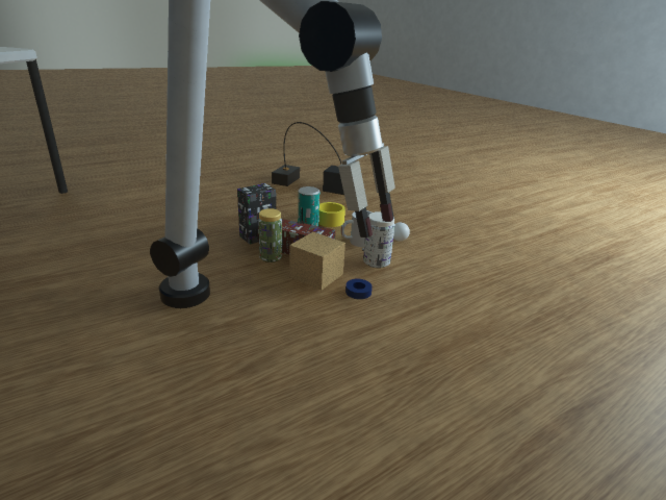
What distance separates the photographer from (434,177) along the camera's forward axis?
1.92 m

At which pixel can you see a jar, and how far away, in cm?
(379, 242), 116.1 cm

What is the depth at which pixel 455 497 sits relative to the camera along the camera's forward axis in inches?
24.97

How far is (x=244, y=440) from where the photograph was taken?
0.70m

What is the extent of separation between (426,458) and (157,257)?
0.66m

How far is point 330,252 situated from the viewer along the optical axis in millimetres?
1073

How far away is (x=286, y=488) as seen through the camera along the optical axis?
63.4 cm

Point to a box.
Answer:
(316, 259)

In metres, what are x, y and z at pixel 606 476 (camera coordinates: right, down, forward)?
(0.414, 0.343, 0.676)

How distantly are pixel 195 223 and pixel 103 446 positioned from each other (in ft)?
1.46

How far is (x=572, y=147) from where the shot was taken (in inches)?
99.84

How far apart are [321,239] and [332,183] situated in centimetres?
58.9

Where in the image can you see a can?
(308, 205)

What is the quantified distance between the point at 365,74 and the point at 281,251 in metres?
0.66

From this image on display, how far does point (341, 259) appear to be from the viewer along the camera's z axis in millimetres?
1135

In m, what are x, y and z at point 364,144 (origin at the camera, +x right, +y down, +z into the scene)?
(0.047, -0.155, 0.653)

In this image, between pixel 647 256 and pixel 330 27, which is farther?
pixel 647 256

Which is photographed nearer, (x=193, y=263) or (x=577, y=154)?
(x=193, y=263)

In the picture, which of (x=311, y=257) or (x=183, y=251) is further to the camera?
(x=311, y=257)

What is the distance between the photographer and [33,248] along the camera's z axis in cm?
120.8
